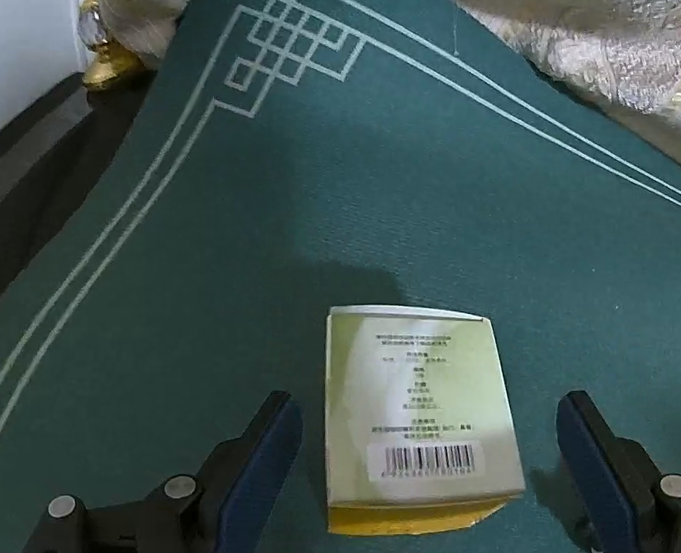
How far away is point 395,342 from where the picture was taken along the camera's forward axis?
107mm

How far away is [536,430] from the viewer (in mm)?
136

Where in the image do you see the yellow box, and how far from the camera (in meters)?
(421,415), 0.095 meters

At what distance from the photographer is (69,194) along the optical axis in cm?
21.0

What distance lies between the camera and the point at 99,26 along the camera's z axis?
0.27m

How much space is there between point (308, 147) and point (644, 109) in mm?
208

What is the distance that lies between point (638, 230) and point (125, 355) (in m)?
0.26

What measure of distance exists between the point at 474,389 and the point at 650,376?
0.356 feet

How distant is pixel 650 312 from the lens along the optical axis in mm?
170

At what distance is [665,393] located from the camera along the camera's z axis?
0.14m

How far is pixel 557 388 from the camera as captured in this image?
14.6 centimetres

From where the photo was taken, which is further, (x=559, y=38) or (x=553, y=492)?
(x=559, y=38)

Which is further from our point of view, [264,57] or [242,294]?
[264,57]

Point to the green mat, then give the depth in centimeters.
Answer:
[673,293], 17.9 centimeters

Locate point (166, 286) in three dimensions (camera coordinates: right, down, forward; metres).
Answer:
(-0.072, 0.004, 0.171)

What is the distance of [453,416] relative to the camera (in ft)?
0.31

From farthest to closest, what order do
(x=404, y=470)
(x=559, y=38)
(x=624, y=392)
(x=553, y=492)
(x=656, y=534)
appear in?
1. (x=559, y=38)
2. (x=624, y=392)
3. (x=553, y=492)
4. (x=404, y=470)
5. (x=656, y=534)

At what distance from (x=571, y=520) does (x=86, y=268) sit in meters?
0.21

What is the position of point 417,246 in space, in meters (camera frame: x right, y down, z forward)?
(0.033, -0.013, 0.189)
